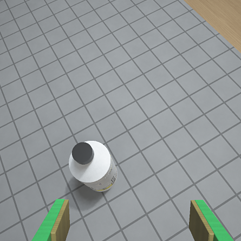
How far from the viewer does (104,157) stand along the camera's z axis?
355mm

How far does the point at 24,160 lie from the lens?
50.0 centimetres

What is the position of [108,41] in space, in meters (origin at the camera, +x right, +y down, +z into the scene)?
(-0.035, -0.218, 0.621)

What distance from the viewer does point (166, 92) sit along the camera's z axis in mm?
539

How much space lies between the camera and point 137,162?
0.477m

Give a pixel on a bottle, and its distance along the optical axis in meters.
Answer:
(93,165), 0.339 meters

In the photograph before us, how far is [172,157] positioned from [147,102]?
0.460 ft

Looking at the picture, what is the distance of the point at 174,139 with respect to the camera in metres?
0.490

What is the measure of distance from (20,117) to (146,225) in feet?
1.232

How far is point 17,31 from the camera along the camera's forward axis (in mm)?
668

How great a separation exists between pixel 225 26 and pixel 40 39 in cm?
148.7

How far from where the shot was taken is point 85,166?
335 millimetres

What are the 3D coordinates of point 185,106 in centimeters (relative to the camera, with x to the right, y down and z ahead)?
(14.9, -3.1, 52.0)

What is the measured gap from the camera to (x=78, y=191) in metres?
0.463
